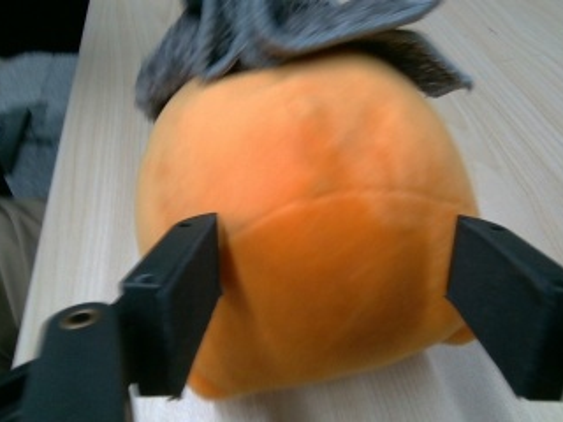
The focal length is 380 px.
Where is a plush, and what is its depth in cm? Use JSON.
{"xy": [301, 145], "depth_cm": 9.4}
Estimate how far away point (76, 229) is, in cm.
20.2
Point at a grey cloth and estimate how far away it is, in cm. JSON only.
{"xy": [231, 36], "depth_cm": 11.2}
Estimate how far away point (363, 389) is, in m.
0.15
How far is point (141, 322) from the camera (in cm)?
6.6
